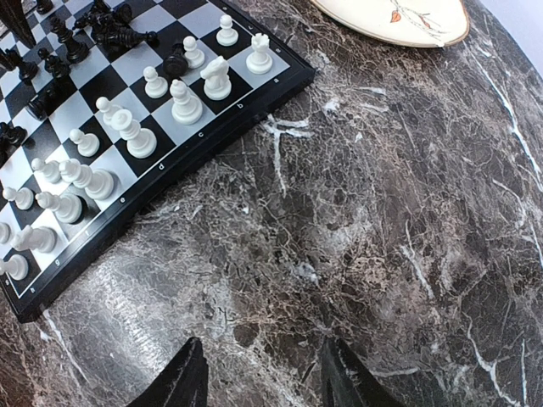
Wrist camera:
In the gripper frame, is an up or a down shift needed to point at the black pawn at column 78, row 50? Up
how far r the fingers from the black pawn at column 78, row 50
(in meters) 0.240 m
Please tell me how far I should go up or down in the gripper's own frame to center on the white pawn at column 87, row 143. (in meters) Up 0.053 m
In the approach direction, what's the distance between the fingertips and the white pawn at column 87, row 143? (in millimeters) 101 mm
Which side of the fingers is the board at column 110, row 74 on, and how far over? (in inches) Left 4.5 in
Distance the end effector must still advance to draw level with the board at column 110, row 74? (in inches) 5.6 in
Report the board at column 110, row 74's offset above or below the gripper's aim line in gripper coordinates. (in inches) Up 3.8 in
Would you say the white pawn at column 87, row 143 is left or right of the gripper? Left
